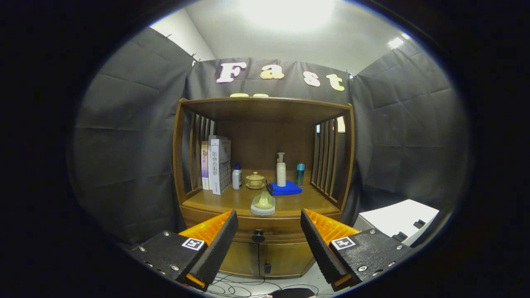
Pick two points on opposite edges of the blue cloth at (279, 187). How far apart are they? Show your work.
Real size ~ 12.6 cm
Edge pixels: (268, 189), (297, 186)
Apparent size = sqrt((297 - 268)**2 + (189 - 186)**2) = 29 px
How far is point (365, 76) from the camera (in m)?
0.876
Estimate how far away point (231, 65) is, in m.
0.966
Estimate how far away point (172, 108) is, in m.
0.843
